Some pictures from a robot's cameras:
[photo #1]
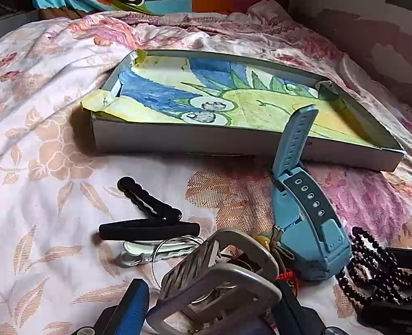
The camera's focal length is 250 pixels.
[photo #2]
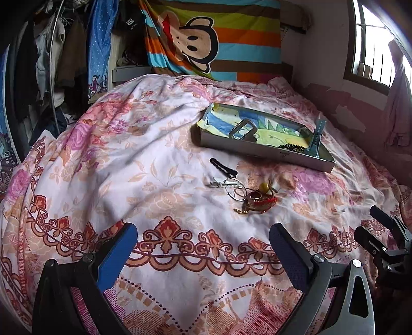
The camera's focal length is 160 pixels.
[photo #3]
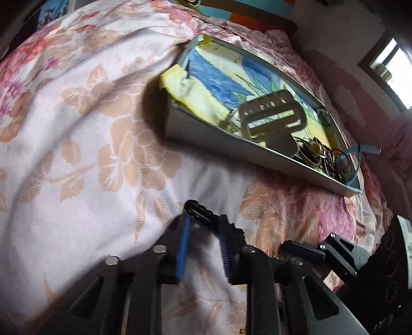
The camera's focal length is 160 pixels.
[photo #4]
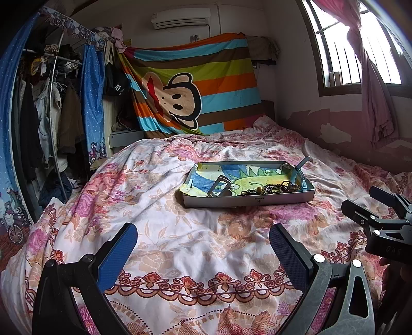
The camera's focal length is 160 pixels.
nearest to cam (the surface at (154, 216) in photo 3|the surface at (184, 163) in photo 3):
the surface at (154, 216) in photo 3
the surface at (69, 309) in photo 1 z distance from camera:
99 millimeters
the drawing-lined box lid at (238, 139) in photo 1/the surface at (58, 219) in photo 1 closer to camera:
the surface at (58, 219) in photo 1
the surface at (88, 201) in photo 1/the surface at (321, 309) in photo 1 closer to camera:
the surface at (321, 309) in photo 1
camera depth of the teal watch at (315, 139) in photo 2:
308 millimeters
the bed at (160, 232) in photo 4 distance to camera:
283 millimeters
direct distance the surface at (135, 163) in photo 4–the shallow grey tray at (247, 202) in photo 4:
421 millimeters
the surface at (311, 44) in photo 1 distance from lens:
1092 millimeters
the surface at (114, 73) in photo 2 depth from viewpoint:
1033 millimeters
